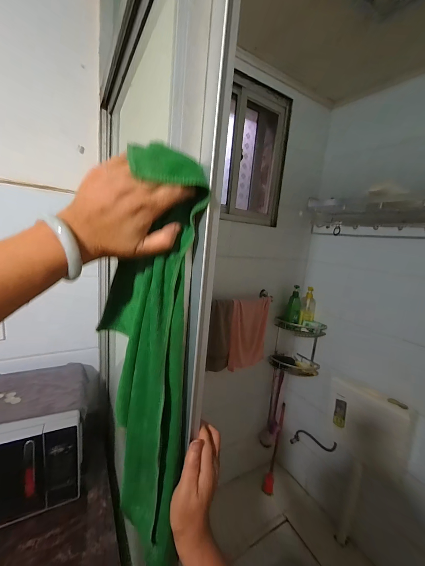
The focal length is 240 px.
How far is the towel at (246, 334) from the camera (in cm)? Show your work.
Endpoints: (252, 299), (244, 368)
Actual size ≈ 37.5 cm
Apparent size = √((252 − 244)² + (368 − 299)²) = 69 px
Distance from the camera = focal length × actual size ÷ apparent size = 240 × 37.5 ÷ 69 = 130.4 cm
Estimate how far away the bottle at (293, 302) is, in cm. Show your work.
Endpoints: (296, 285), (291, 323)
Actual size ≈ 23.2 cm
Apparent size = √((296 − 291)² + (323 − 285)²) = 38 px
Distance from the camera = focal length × actual size ÷ apparent size = 240 × 23.2 ÷ 38 = 146.5 cm
